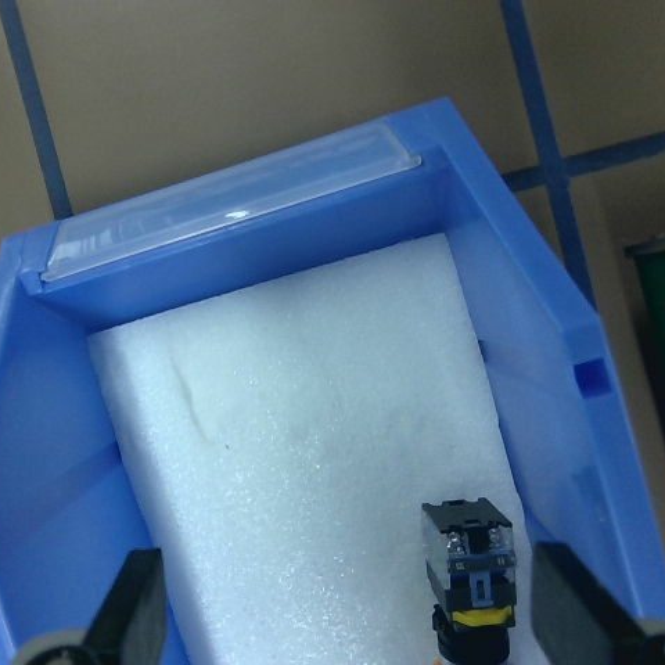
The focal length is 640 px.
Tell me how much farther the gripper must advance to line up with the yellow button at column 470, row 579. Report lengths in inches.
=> 3.6
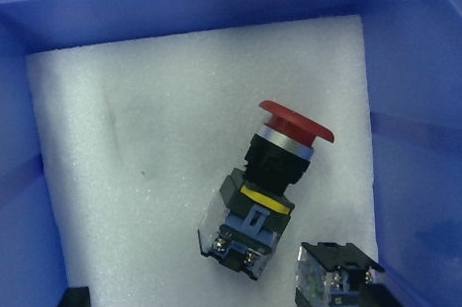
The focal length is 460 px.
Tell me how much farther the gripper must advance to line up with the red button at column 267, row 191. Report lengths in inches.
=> 2.0
